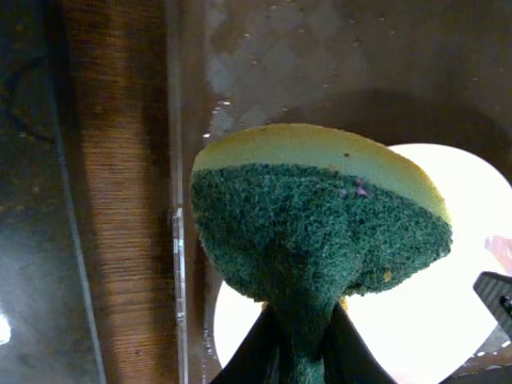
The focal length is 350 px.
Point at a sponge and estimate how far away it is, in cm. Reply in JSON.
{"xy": [316, 223], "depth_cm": 7.7}
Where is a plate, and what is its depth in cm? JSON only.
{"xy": [476, 245], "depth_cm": 22.5}
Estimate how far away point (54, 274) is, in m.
0.16
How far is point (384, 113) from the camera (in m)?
0.17
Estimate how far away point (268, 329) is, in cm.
7.5
